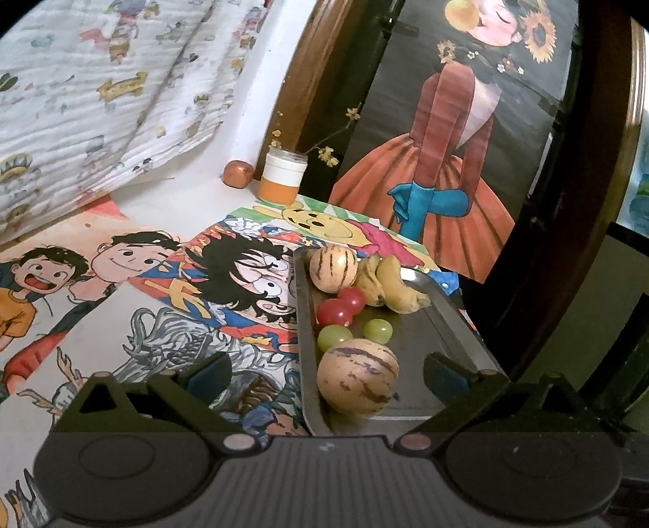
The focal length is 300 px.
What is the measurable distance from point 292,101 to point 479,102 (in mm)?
561

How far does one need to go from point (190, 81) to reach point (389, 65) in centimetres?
61.4

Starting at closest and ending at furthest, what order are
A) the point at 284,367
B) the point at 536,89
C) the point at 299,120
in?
the point at 284,367
the point at 299,120
the point at 536,89

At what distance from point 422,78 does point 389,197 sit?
1.246ft

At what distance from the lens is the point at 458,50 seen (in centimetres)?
63.3

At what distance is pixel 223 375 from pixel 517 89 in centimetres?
105.0

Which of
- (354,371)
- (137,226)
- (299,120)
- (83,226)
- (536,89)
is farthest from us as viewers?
(536,89)

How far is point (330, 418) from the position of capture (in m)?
0.17

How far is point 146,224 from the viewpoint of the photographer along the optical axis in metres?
0.32

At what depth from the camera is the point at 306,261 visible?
35.6cm

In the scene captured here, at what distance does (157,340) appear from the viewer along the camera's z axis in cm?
17.3

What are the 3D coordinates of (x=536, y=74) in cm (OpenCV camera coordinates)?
(68.0, -66.7, 61.8)

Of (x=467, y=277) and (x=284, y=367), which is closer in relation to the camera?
(x=284, y=367)

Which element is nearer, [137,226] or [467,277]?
[137,226]

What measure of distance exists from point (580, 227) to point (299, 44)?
905 millimetres

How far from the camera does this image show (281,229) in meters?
0.44

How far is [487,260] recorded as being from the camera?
2.956ft

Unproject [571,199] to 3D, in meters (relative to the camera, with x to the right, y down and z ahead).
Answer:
(0.793, -0.265, 0.711)

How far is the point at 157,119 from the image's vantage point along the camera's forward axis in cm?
30.8

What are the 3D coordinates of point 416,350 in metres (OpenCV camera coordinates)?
(0.086, 0.066, 0.274)

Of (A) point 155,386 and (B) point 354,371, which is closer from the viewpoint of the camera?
(A) point 155,386

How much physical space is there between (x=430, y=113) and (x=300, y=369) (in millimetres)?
825

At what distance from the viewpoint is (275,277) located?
0.31 m
